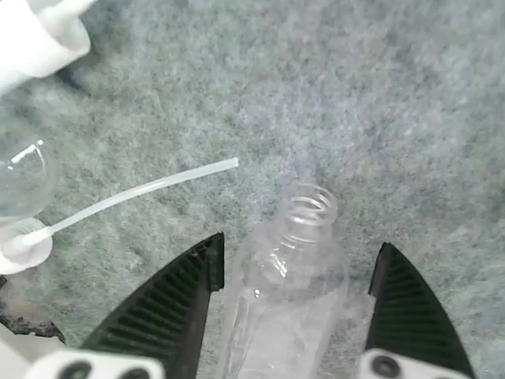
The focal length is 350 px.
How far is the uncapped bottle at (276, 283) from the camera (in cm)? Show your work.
True size ≈ 5.0 cm
Opposite edges: (234, 272), (343, 301)
Apparent size = sqrt((343 - 234)^2 + (301 - 272)^2) = 113 px
Distance = focal length * true size / apparent size = 350 * 5.0 / 113 = 15.5 cm
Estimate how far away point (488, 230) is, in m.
0.138
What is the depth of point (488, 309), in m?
0.155
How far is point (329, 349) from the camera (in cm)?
17.2
